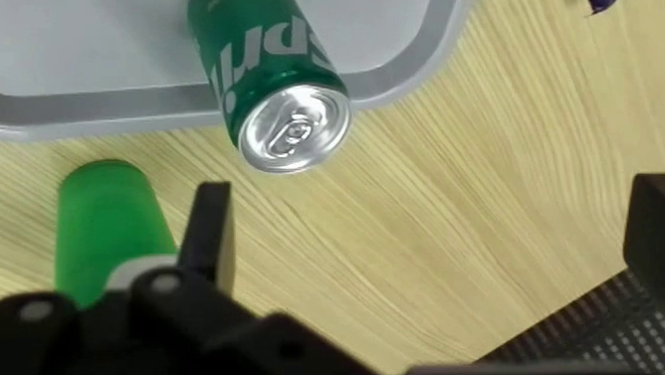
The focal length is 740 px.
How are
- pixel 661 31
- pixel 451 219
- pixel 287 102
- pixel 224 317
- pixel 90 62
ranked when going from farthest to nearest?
pixel 451 219, pixel 661 31, pixel 90 62, pixel 287 102, pixel 224 317

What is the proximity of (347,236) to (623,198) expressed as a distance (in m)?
0.27

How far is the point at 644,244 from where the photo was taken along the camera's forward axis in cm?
15.9

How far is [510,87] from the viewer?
521 millimetres

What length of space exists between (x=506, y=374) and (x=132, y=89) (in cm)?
34.3

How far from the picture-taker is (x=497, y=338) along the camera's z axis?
82.4cm

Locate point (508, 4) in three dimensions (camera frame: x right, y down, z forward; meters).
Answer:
(0.110, -0.115, 0.462)

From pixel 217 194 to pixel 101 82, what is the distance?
275 mm

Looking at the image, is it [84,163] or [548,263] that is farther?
[548,263]

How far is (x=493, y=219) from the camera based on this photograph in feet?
2.10

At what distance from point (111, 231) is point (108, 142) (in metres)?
0.07

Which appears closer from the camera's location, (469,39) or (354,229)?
(469,39)

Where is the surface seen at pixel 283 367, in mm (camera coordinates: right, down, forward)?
(-6, 22, 92)

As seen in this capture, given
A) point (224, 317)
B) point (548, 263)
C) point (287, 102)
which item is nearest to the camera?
point (224, 317)

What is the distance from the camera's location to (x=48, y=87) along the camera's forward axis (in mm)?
387

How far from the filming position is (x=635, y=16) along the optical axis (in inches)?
20.02

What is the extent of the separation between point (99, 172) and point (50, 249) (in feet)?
0.29

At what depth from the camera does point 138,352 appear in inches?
4.52

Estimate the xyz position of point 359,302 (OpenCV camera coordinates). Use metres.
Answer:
(0.023, 0.101, 0.665)

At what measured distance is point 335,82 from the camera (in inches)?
12.63

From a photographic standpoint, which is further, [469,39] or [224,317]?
[469,39]

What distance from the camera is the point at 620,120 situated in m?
0.59

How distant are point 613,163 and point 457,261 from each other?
157mm
